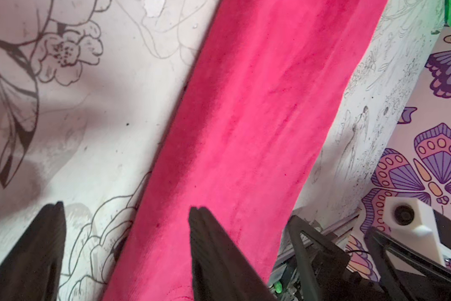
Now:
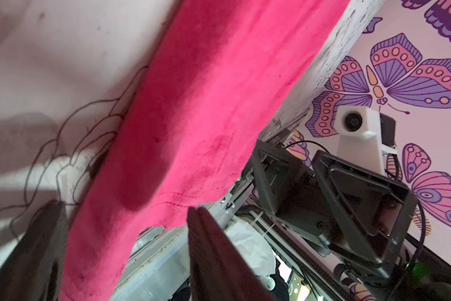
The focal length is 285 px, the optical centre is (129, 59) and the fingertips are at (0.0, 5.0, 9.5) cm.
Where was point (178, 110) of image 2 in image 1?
[170, 203]
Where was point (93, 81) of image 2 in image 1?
[114, 182]
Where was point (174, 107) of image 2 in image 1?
[167, 201]
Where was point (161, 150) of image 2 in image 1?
[161, 234]
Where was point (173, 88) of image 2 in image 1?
[165, 188]
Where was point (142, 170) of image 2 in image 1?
[149, 250]
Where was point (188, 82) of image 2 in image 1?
[175, 184]
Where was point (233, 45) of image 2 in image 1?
[204, 157]
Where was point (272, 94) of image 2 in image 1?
[283, 192]
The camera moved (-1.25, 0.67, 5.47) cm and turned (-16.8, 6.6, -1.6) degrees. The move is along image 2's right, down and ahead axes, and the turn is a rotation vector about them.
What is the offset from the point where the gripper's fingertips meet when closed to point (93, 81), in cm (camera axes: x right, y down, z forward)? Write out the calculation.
Match in image 1: (114, 182)
Lens distortion: small
Without the rotation = (114, 182) rotated by (16.8, -6.6, 1.6) degrees = (81, 92)
Shift in x = 81 - 93 = -12 px
Pixels from centre = 81 - 129 = -48 px
Depth = (focal length * move right - pixels from centre * move ahead) / shift = (285 * (-1.25) - (-48) * 5.47) / (-12) = (-356.25 - (-262.56)) / (-12) = -93.69 / (-12) = 7.8 cm
Right of the camera = (x - centre x) * depth / focal length = (93 - 129) * 7.8 / 285 = -1.0 cm
Down from the camera = (y - centre y) * depth / focal length = (81 - 59) * 7.8 / 285 = 0.6 cm
From the fingertips = (right, down, depth) - fingertips = (-1.0, 0.6, 7.8) - (0.0, 5.0, 9.5) = (-1.0, -4.4, -1.7) cm
Between the fingers? no
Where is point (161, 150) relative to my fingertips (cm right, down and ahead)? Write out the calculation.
Match in image 1: (161, 234)
Lens distortion: small
Without the rotation = (161, 234) rotated by (16.8, -6.6, 1.6) degrees = (123, 134)
Shift in x = 123 - 161 = -38 px
Pixels from centre = 123 - 129 = -6 px
Depth = (focal length * move right - pixels from centre * move ahead) / shift = (285 * (-1.25) - (-6) * 5.47) / (-38) = (-356.25 - (-32.82)) / (-38) = -323.43 / (-38) = 8.5 cm
Right of the camera: about 1.0 cm
Down from the camera: about 2.5 cm
From the fingertips = (right, down, depth) - fingertips = (1.0, 2.5, 8.5) - (0.0, 5.0, 9.5) = (1.0, -2.5, -1.0) cm
Between the fingers? no
